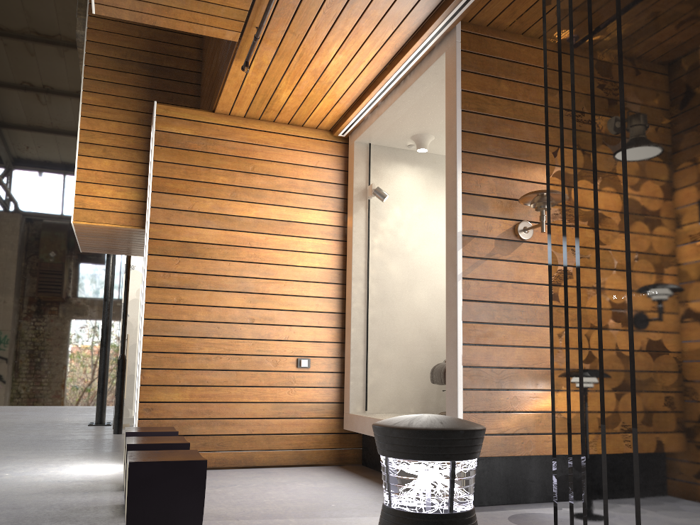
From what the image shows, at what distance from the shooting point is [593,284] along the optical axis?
1278mm

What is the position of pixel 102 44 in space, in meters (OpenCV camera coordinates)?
(-2.53, -2.22, 6.54)

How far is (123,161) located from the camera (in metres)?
6.41

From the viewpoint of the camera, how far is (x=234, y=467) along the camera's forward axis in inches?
206

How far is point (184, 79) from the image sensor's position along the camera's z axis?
6773 millimetres

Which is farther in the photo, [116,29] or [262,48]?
[116,29]

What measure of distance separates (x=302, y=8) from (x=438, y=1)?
2.77ft

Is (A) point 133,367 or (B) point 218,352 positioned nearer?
(B) point 218,352

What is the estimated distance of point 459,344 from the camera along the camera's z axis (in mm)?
3749

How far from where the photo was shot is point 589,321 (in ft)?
4.13

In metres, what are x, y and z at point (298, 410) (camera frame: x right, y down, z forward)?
(-0.45, 1.29, 5.41)

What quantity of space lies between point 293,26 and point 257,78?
2.66ft

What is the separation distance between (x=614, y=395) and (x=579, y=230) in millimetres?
335

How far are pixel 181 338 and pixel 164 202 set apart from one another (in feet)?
3.79

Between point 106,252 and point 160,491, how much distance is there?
17.7 feet

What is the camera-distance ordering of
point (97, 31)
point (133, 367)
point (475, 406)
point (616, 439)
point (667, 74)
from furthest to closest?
1. point (133, 367)
2. point (97, 31)
3. point (475, 406)
4. point (667, 74)
5. point (616, 439)

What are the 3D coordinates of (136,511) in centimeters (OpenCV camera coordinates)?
(-94, 110, 272)

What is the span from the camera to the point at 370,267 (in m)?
5.67

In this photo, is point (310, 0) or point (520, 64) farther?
point (520, 64)

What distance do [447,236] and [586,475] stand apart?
2.84 metres

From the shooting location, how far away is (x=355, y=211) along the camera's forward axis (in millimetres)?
5711

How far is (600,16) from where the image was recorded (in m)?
1.32

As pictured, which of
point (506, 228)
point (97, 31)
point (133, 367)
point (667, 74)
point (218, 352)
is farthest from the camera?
point (133, 367)
